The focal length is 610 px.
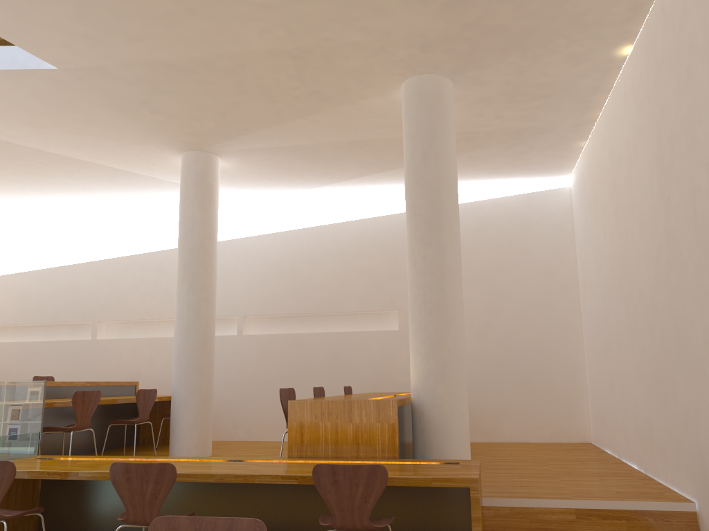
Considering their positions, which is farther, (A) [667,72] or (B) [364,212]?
(B) [364,212]

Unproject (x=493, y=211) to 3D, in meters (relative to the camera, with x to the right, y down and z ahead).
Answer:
(1.78, -0.70, 7.88)

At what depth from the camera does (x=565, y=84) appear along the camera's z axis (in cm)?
510

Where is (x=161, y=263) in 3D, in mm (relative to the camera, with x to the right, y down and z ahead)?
(-2736, -34, 8713)

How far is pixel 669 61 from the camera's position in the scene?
3.70m

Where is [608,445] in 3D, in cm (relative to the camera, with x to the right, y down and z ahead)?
(257, 182, 621)

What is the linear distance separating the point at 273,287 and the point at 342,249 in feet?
3.51

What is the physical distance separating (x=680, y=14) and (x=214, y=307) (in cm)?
498

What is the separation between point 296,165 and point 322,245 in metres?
1.43

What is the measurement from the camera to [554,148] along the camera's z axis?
6.65 metres

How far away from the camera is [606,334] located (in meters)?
6.02

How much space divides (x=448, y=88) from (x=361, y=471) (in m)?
3.21

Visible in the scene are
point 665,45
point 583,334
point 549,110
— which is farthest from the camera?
point 583,334

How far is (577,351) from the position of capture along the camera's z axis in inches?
290

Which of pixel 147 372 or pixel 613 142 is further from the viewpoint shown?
pixel 147 372

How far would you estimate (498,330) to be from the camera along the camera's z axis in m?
7.60

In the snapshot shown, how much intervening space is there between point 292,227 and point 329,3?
4.70 metres

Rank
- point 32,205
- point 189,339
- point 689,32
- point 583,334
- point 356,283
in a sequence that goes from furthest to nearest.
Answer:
1. point 32,205
2. point 356,283
3. point 583,334
4. point 189,339
5. point 689,32

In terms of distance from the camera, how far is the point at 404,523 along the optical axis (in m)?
3.90

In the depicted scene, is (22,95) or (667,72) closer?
(667,72)

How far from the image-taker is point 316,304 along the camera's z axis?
813 centimetres

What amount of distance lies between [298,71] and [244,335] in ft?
14.0

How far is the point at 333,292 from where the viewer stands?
320 inches
